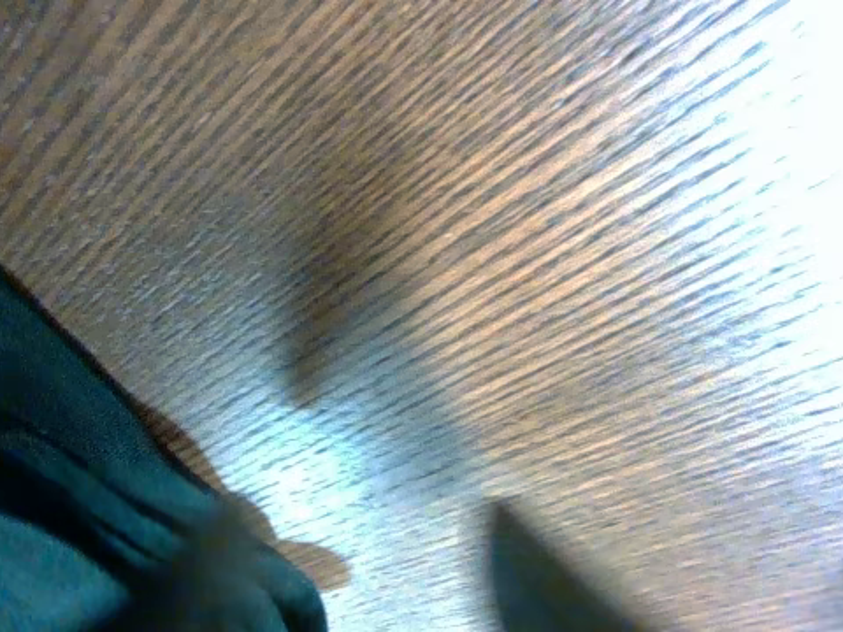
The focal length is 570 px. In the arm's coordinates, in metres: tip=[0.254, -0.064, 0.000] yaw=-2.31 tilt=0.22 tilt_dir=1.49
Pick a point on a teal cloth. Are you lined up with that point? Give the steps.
Teal cloth: at (36, 476)
Going straight down, the gripper lands at: (374, 470)
Gap right in the picture ≈ -0.068 m
Gap up in the picture ≈ -0.009 m
Picture right, in the arm's axes = (cos(yaw), sin(yaw)) = (cos(-2.31), sin(-2.31)) = (-0.674, -0.739)
Picture up, in the arm's axes = (-sin(yaw), cos(yaw)) = (0.739, -0.674)
Move = gap right × picture right + gap up × picture up = -0.068 × (-0.674, -0.739) + (-0.009) × (0.739, -0.674) = (0.039, 0.056) m
New position = tip + move = (0.254, -0.064) + (0.039, 0.056) = (0.293, -0.008) m
Length of the move = √(0.039² + 0.056²) = 0.068 m
Lined up (within 0.02 m)? 0.068 ≥ 0.02, so no
